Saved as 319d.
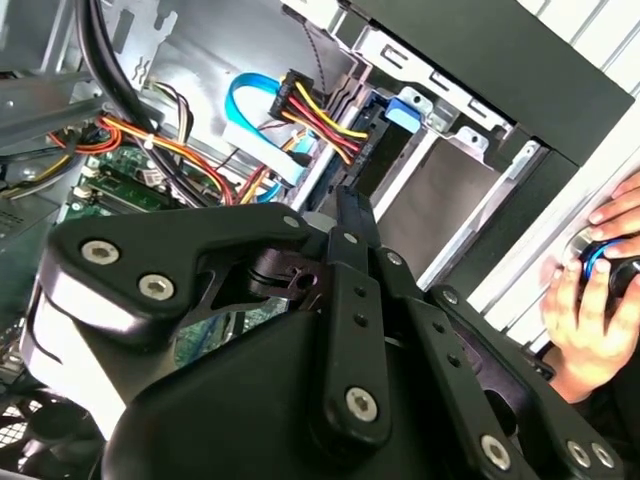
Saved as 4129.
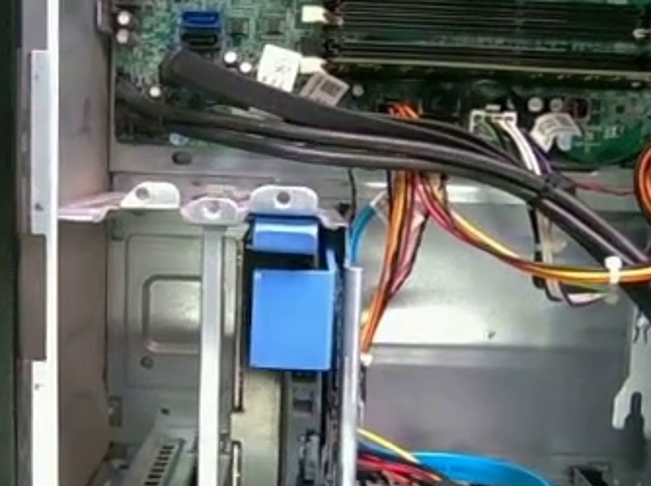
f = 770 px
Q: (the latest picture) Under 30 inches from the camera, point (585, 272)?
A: yes
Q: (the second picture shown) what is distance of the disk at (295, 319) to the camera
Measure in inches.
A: 7.9 inches
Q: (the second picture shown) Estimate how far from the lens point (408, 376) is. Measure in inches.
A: 14.4 inches
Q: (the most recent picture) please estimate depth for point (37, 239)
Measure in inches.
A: 7.4 inches
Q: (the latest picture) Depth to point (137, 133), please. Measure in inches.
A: 12.9 inches
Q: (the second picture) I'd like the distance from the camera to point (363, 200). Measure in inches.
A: 11.8 inches
